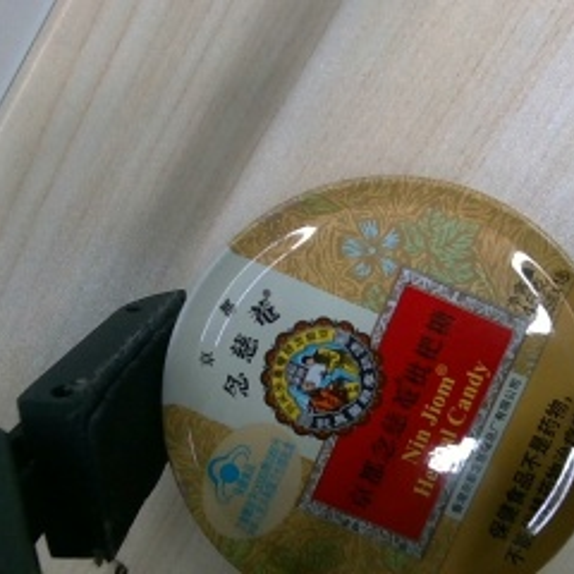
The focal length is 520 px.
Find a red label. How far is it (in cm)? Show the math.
Location: (443, 343)
Endpoints: (367, 521), (462, 309)
Apparent size = sqrt((462 - 367)^2 + (521 - 309)^2) = 232 px
True size: about 3.6 cm
Depth = focal length * true size / apparent size = 520 * 3.6 / 232 = 8.1 cm
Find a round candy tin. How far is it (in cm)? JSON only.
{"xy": [388, 381], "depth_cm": 7.8}
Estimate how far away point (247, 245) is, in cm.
7.1
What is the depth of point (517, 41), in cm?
9.6
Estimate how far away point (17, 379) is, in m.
0.102
